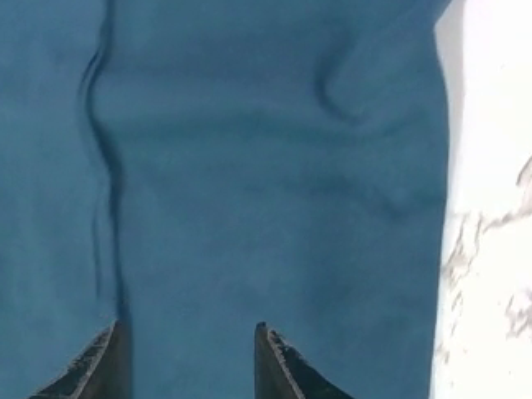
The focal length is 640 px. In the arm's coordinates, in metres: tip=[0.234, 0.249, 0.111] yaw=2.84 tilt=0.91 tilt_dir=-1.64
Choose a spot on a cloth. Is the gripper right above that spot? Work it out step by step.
Cloth: pixel (173, 125)
Going straight down, the gripper lands at: (264, 313)
Error right in the image ≈ -0.035 m
Error up in the image ≈ 0.072 m
Image right, in the arm's axes = (cos(yaw), sin(yaw)) = (cos(2.84), sin(2.84)) = (-0.955, 0.297)
Image up, in the arm's axes = (-sin(yaw), cos(yaw)) = (-0.297, -0.955)
Move = error right · image right + error up · image up = -0.035 · (-0.955, 0.297) + 0.072 · (-0.297, -0.955) = (0.012, -0.079) m
Goal = tip + move = (0.234, 0.249) + (0.012, -0.079) = (0.246, 0.170) m
Length of the move = √(0.012² + (-0.079)²) = 0.080 m
Lined up (within 0.02 m)? 0.080 ≥ 0.02, so no
